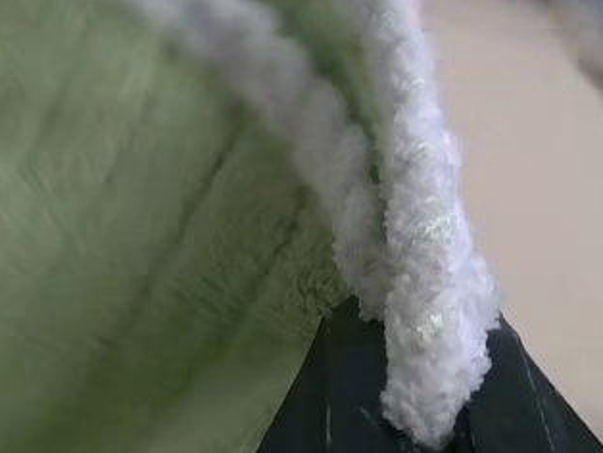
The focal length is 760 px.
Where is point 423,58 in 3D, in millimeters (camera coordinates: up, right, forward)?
(19, 14, 86)

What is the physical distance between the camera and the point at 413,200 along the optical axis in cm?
7.4

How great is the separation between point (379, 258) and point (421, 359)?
0.01 metres

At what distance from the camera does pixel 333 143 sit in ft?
0.30

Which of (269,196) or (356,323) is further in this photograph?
(269,196)

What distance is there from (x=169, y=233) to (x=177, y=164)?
10 mm

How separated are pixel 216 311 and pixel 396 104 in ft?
0.14

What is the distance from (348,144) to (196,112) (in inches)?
1.16

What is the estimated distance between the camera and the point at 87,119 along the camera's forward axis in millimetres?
117

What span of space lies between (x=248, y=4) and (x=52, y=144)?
39 millimetres

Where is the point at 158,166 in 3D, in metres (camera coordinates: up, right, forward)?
(0.009, -0.021, 0.113)

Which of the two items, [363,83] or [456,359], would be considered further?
[363,83]

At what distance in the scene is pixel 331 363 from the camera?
0.231ft

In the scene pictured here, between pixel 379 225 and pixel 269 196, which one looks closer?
pixel 379 225

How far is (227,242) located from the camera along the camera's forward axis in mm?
105

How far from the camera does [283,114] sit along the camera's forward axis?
0.322ft

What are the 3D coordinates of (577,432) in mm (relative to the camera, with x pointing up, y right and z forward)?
(-18, 24, 65)

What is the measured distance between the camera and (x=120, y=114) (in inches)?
4.52

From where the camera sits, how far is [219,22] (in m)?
0.10

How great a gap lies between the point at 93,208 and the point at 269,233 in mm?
33

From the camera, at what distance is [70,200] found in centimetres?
12.0
